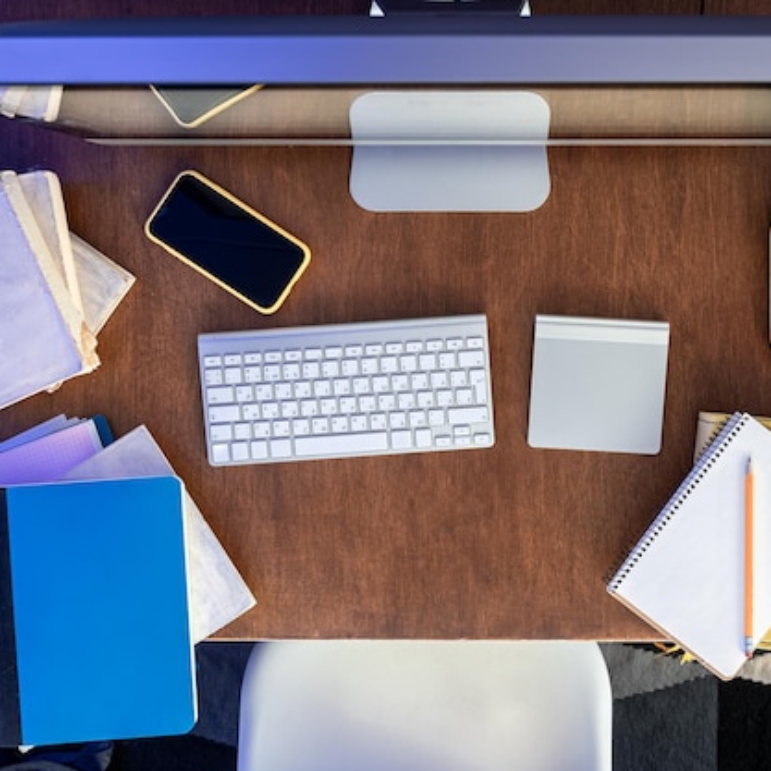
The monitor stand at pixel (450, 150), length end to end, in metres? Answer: 0.18 m
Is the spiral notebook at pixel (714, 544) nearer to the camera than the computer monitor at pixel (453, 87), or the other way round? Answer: the computer monitor
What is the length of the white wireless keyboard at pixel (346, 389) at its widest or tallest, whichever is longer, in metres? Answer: 0.27 m
